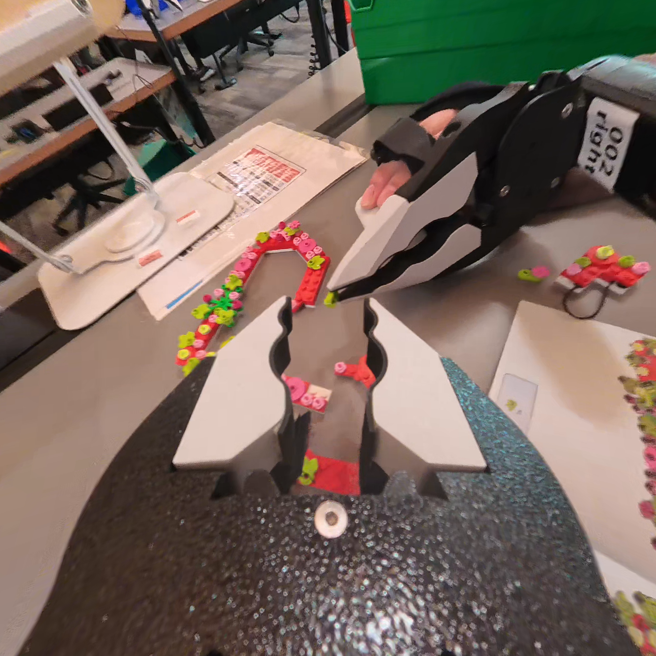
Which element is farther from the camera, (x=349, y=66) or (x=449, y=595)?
(x=349, y=66)

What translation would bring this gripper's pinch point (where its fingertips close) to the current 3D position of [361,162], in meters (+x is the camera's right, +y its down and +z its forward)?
(0.038, -0.173, 0.160)

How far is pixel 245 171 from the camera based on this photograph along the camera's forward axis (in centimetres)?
36.2

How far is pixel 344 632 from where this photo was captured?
0.125ft

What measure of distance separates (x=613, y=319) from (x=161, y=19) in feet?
6.04

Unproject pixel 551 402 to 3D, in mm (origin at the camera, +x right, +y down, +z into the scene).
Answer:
(125, 42, 154)

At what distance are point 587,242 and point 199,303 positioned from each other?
0.32 metres

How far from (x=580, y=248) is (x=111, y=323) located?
40.9 centimetres

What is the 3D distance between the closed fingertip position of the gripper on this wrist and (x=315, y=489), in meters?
0.11

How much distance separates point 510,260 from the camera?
21.1cm

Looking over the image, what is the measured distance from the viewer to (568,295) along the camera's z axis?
0.595 feet

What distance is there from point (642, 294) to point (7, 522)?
1.482 ft

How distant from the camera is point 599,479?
0.13 metres

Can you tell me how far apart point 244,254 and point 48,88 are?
2349mm

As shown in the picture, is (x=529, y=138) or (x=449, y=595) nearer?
(x=449, y=595)

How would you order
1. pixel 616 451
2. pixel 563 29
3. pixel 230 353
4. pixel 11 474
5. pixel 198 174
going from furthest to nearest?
pixel 198 174, pixel 563 29, pixel 11 474, pixel 616 451, pixel 230 353

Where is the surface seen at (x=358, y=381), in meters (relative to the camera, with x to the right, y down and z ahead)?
(0.021, 0.036, 0.189)

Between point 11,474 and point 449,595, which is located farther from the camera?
point 11,474

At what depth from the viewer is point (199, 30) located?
1161 mm

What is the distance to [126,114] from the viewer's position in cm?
114.3

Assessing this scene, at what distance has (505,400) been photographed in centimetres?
15.7

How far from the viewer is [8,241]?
7.166 ft

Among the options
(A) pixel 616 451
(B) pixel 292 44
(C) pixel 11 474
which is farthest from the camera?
(B) pixel 292 44

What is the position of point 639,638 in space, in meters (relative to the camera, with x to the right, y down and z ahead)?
(0.122, 0.122, 0.108)

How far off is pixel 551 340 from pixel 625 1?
29.7cm

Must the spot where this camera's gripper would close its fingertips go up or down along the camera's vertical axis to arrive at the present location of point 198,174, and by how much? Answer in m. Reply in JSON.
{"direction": "up", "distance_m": 0.201}

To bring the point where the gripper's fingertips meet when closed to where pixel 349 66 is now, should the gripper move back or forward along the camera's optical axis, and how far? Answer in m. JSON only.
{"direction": "forward", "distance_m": 0.314}
